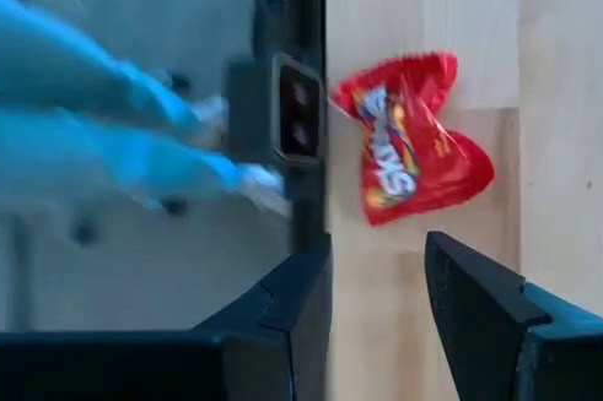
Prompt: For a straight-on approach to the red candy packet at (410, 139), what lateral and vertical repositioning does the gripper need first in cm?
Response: 1.7 right, 1.0 up

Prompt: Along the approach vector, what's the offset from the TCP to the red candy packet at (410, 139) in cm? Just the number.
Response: 7.6

